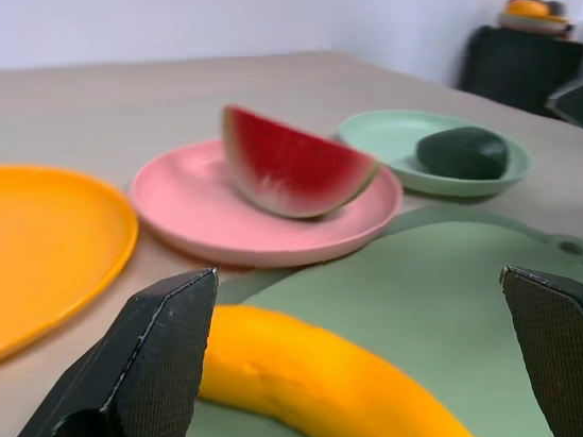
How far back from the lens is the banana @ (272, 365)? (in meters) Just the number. 0.161
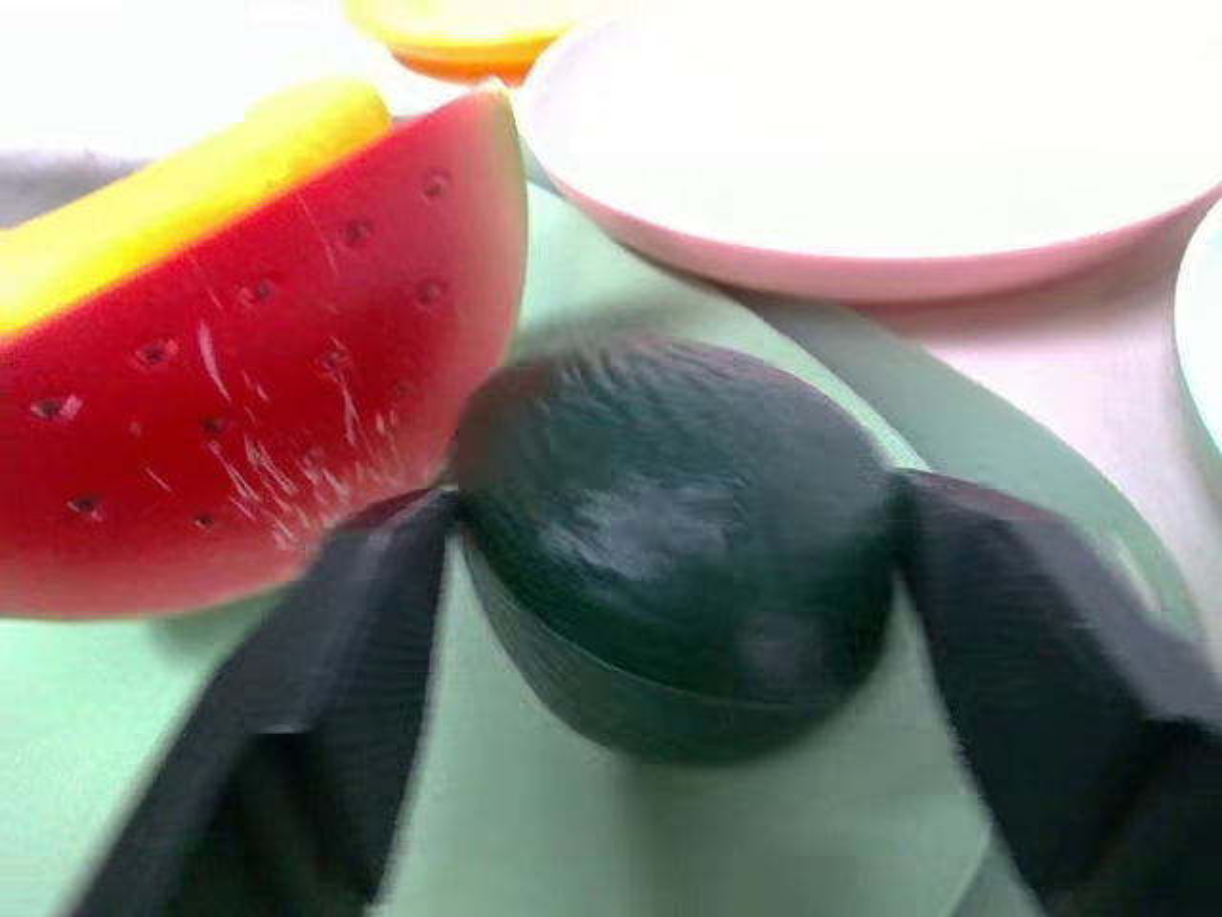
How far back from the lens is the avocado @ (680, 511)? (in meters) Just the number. 0.083
